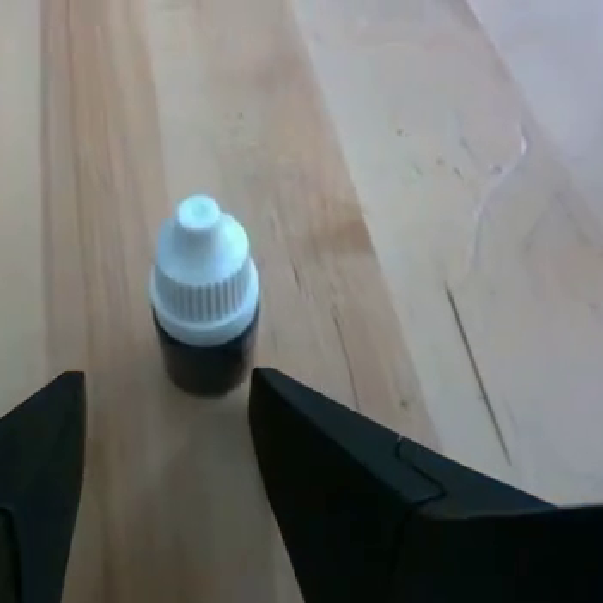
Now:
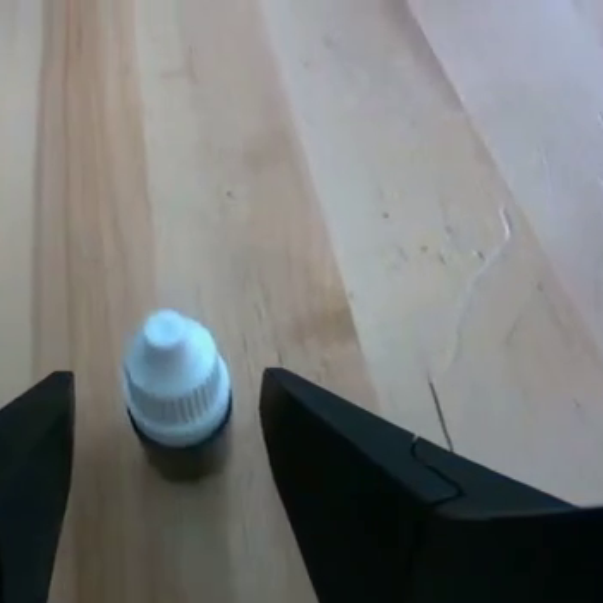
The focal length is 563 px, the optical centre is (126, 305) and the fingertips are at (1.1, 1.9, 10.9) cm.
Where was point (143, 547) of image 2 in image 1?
[167, 458]
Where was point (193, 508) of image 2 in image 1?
[216, 419]
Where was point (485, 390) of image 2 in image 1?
[503, 297]
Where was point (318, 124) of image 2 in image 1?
[329, 46]
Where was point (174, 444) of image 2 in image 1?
[201, 342]
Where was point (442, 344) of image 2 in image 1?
[459, 253]
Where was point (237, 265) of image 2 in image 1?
[249, 182]
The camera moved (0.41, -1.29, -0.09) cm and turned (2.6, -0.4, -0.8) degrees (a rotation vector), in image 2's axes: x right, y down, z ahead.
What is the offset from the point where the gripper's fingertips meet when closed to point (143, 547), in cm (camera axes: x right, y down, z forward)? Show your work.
Match in image 1: (167, 458)
Lens distortion: small
With the camera's turn undone = (167, 458) rotated by (-2.6, 0.4, 0.8) degrees = (169, 486)
Shift in y = 486 - 547 = -61 px
Pixels from centre = 486 - 305 = 181 px
Depth = (focal length · move down - pixels from centre · move ahead) / shift = (563 · (-1.29) - 181 · (-0.09)) / (-61) = (-726.27 - (-16.29)) / (-61) = -709.98 / (-61) = 11.6 cm
Right of the camera = (x - centre x) · depth / focal length = (143 - 126) · 11.6 / 563 = 0.4 cm
Down from the camera = (y - centre y) · depth / focal length = (547 - 305) · 11.6 / 563 = 5.0 cm
Offset = (right, down, depth) - fingertips = (0.4, 5.0, 11.6) - (1.1, 1.9, 10.9) = (-0.7, 3.1, 0.7) cm
Between the fingers? no
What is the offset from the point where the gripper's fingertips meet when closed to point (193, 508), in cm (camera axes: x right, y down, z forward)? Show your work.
Match in image 1: (216, 419)
Lens distortion: small
With the camera's turn undone = (216, 419) rotated by (-2.6, 0.4, 0.8) degrees = (219, 447)
Shift in y = 447 - 508 = -61 px
Pixels from centre = 447 - 305 = 142 px
Depth = (focal length · move down - pixels from centre · move ahead) / shift = (563 · (-1.29) - 142 · (-0.09)) / (-61) = (-726.27 - (-12.78)) / (-61) = -713.49 / (-61) = 11.7 cm
Right of the camera = (x - centre x) · depth / focal length = (193 - 126) · 11.7 / 563 = 1.4 cm
Down from the camera = (y - centre y) · depth / focal length = (508 - 305) · 11.7 / 563 = 4.2 cm
Offset = (right, down, depth) - fingertips = (1.4, 4.2, 11.7) - (1.1, 1.9, 10.9) = (0.3, 2.3, 0.8) cm
Between the fingers? no
